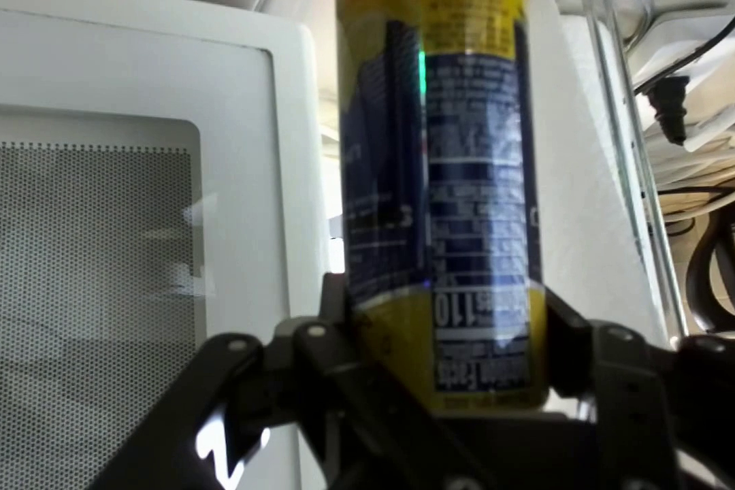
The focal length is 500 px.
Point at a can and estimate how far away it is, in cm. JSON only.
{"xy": [441, 216], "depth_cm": 11.9}
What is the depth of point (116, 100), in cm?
20.9
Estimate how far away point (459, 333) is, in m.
0.117
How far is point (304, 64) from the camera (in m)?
0.244
